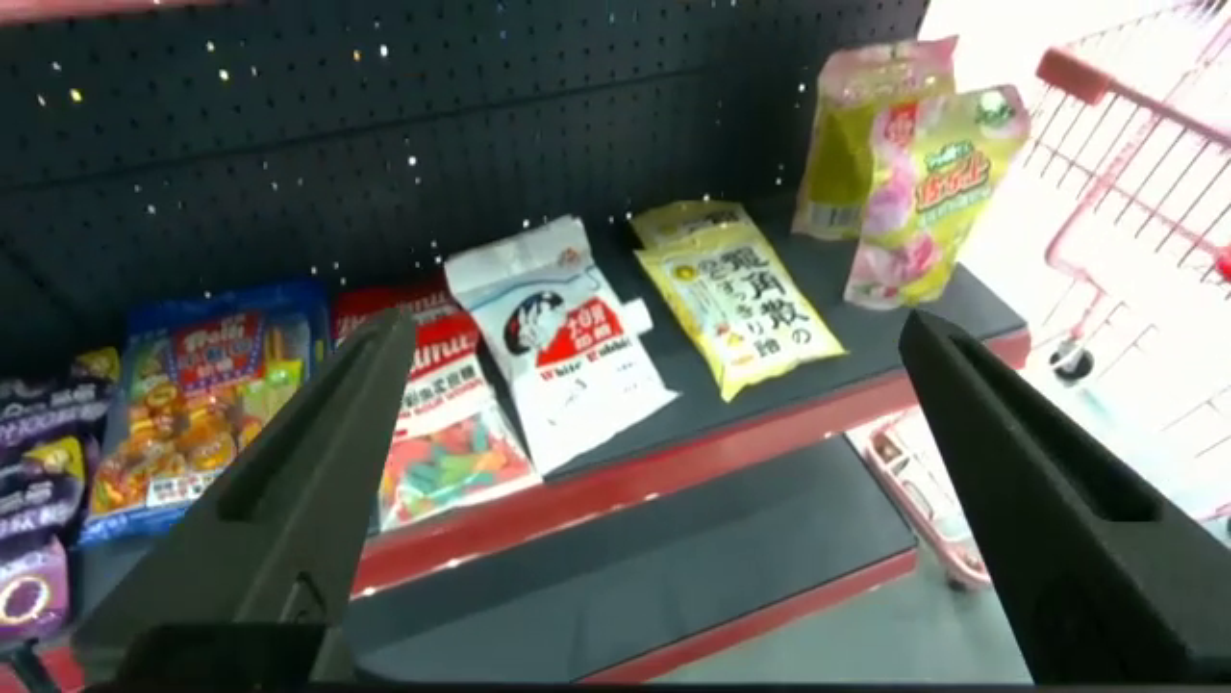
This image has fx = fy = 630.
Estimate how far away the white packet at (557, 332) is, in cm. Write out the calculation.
Actual span ≈ 12.3 cm
Edges: (499, 365), (617, 300)
Span in pixels = sqrt((617 - 499)^2 + (365 - 300)^2) = 135 px
Depth = focal length * actual span / span in pixels = 630 * 12.3 / 135 = 57.4 cm
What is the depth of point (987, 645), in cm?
92.4
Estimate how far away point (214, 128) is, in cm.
50.4
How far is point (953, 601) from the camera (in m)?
0.959
